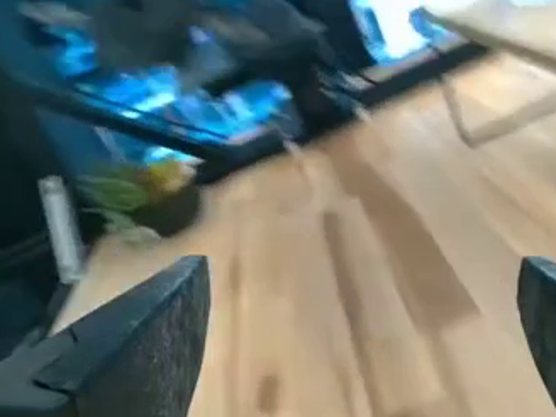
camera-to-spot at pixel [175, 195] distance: 26.7 inches.
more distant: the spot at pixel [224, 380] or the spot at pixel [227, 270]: The spot at pixel [227, 270].
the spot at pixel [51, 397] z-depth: 2.3 inches.
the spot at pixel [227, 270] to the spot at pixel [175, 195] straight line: 6.2 inches.
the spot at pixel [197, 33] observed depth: 16.1 inches.
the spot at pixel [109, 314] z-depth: 3.2 inches.
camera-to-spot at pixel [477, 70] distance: 28.3 inches.
